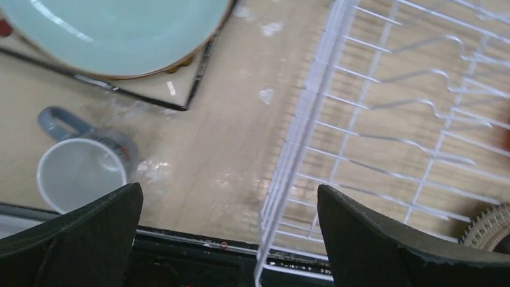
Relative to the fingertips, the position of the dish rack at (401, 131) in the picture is higher.
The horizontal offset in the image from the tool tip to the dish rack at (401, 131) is 20 centimetres right.
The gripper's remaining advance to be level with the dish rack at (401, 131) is 16 centimetres.
